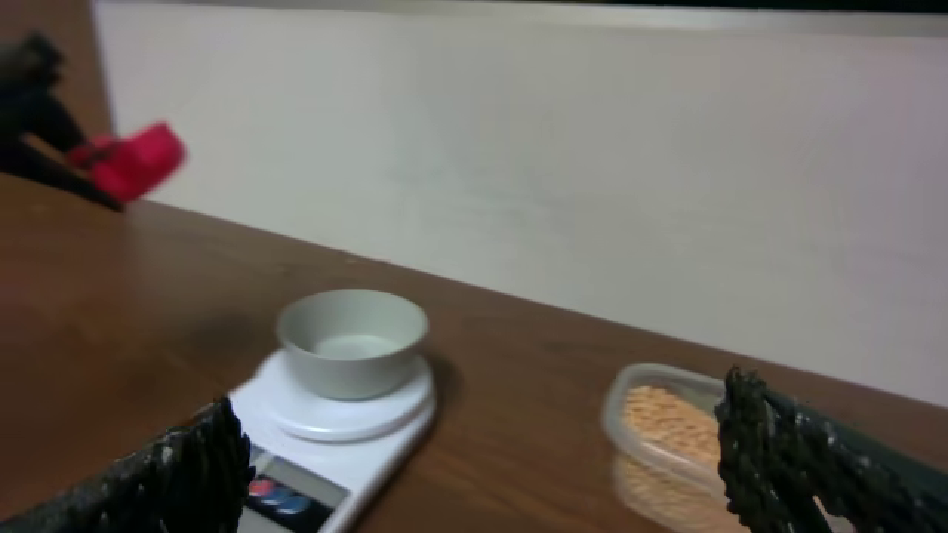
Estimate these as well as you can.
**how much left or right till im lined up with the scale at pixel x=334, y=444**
left by 10.0 cm

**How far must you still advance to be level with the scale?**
~19.0 cm

